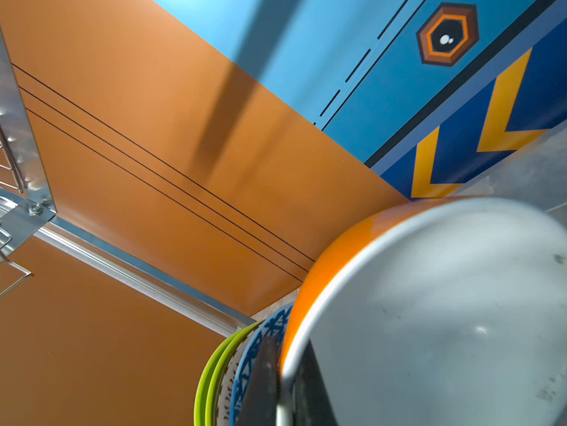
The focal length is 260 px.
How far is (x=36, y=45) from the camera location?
33.6cm

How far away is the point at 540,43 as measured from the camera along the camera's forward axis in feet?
0.653

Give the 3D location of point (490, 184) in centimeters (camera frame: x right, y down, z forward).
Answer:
(19.1, -2.5, 23.8)

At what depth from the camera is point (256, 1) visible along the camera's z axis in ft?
0.775

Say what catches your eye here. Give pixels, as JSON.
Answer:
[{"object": "bowl", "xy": [449, 317]}]

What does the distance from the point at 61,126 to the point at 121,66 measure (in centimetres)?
19.4

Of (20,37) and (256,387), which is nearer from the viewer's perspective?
(256,387)

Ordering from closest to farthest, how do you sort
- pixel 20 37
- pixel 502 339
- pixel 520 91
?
pixel 502 339
pixel 520 91
pixel 20 37

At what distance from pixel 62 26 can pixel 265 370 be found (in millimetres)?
429

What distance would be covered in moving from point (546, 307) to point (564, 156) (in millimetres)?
155

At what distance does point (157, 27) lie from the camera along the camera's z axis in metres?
0.278

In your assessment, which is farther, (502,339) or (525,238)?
(502,339)

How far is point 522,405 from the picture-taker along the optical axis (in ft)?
0.367

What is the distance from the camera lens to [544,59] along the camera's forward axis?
0.205 meters

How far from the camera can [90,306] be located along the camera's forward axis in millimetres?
640

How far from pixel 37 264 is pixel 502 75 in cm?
89.5

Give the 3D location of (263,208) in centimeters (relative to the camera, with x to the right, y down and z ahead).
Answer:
(-3.2, -0.8, 42.0)

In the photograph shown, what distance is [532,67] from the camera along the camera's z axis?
21.0cm
